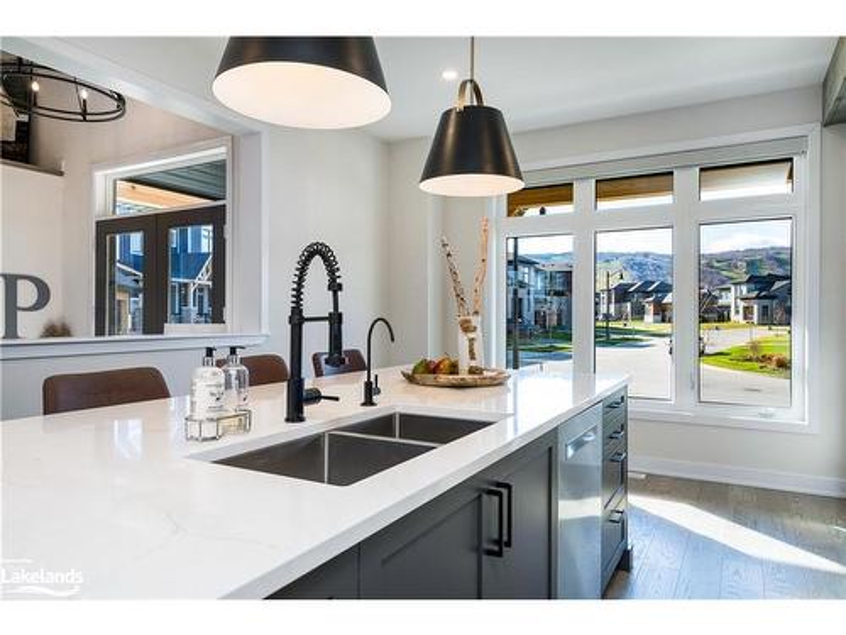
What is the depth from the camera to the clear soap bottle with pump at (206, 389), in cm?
133.1
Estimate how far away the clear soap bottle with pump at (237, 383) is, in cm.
152.5
